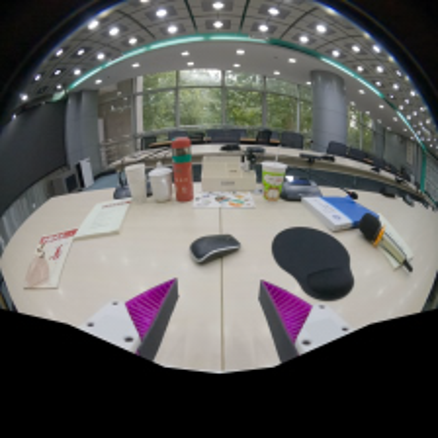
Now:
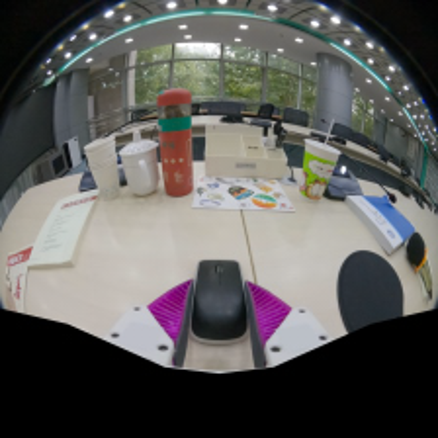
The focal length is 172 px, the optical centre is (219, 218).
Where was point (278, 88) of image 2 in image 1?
[279, 111]
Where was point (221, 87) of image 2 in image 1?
[224, 114]
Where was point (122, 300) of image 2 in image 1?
[151, 243]
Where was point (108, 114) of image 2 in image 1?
[117, 139]
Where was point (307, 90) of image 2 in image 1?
[307, 111]
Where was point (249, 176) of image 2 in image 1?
[230, 190]
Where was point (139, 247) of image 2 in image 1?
[162, 223]
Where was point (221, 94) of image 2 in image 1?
[225, 121]
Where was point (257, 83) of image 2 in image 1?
[259, 106]
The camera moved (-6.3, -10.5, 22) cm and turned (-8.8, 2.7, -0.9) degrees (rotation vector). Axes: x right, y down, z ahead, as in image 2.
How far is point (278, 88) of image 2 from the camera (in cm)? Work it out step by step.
Match in image 1: (279, 111)
Lens distortion: too large to triangulate
Depth ≈ 389.2 cm
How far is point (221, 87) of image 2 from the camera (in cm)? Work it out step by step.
Match in image 1: (224, 114)
Lens distortion: too large to triangulate
Depth ≈ 383.2 cm
